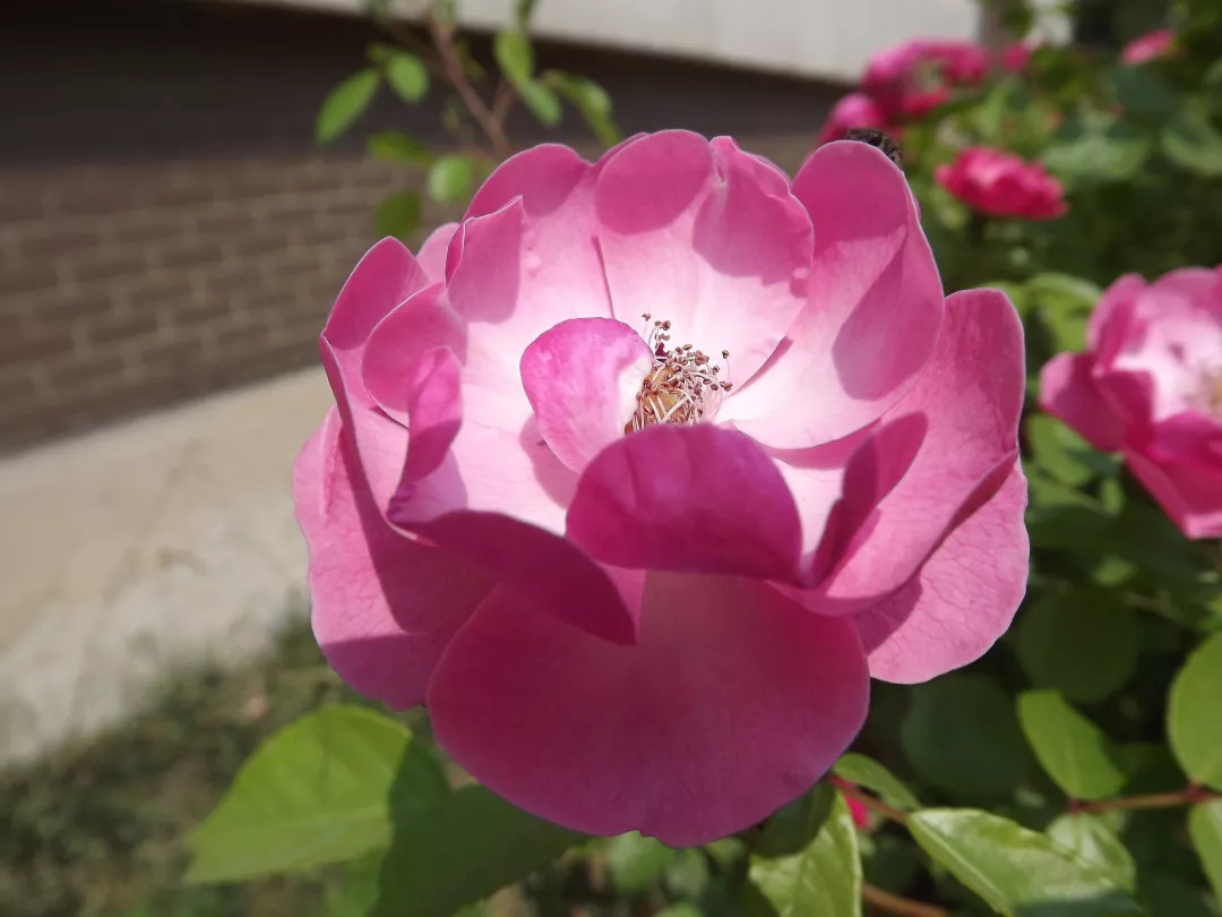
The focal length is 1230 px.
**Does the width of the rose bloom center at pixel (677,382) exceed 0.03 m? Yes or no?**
no

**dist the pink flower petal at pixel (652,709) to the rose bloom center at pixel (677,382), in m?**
Around 0.05 m.

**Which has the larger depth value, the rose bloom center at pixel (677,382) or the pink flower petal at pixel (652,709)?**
My answer is the rose bloom center.

